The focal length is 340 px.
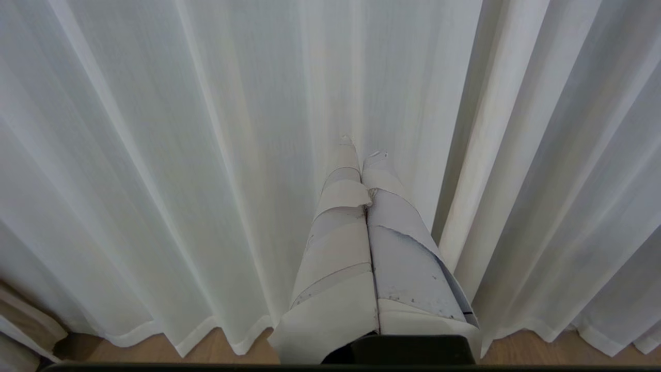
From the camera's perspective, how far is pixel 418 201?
679 millimetres

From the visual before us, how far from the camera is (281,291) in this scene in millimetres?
898

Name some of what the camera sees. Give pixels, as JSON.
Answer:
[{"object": "curtains", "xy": [155, 155]}]

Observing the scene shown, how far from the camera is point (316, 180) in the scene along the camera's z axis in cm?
66.1
